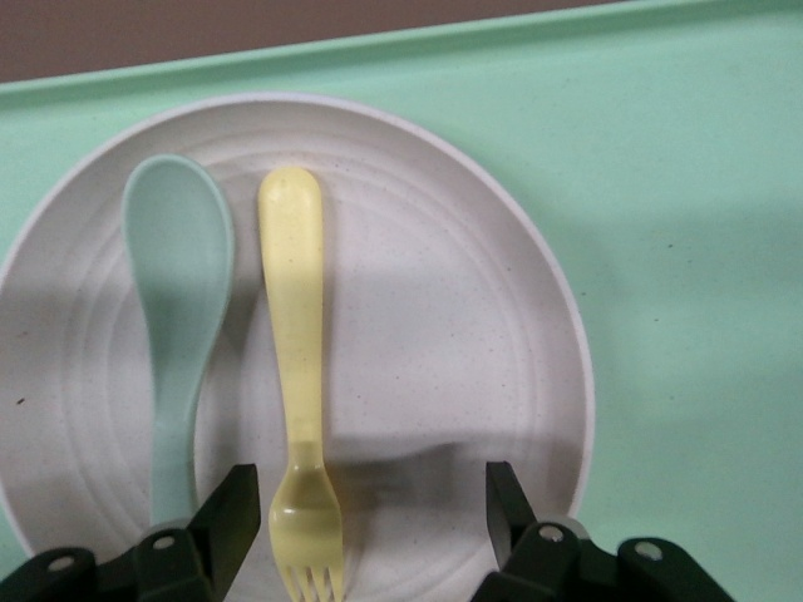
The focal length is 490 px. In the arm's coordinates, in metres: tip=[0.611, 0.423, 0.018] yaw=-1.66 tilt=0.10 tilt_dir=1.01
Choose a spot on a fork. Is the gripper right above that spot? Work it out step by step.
Fork: pixel (300, 364)
Spot straight below the gripper: (377, 465)
Gap right in the picture ≈ -0.024 m
Gap up in the picture ≈ 0.039 m
Picture right, in the arm's axes = (cos(yaw), sin(yaw)) = (cos(-1.66), sin(-1.66)) = (-0.089, -0.996)
Picture up, in the arm's axes = (-sin(yaw), cos(yaw)) = (0.996, -0.089)
Move = gap right × picture right + gap up × picture up = -0.024 × (-0.089, -0.996) + 0.039 × (0.996, -0.089) = (0.041, 0.020) m
Target = tip + move = (0.611, 0.423) + (0.041, 0.020) = (0.652, 0.443) m
Length of the move = √(0.041² + 0.020²) = 0.046 m
Lined up (within 0.02 m)? 0.046 ≥ 0.02, so no
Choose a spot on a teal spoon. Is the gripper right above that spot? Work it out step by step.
Teal spoon: pixel (180, 326)
Spot straight below the gripper: (377, 465)
Gap right in the picture ≈ -0.064 m
Gap up in the picture ≈ 0.053 m
Picture right, in the arm's axes = (cos(yaw), sin(yaw)) = (cos(-1.66), sin(-1.66)) = (-0.089, -0.996)
Picture up, in the arm's axes = (-sin(yaw), cos(yaw)) = (0.996, -0.089)
Move = gap right × picture right + gap up × picture up = -0.064 × (-0.089, -0.996) + 0.053 × (0.996, -0.089) = (0.058, 0.059) m
Target = tip + move = (0.611, 0.423) + (0.058, 0.059) = (0.669, 0.482) m
Length of the move = √(0.058² + 0.059²) = 0.083 m
Lined up (within 0.02 m)? 0.083 ≥ 0.02, so no
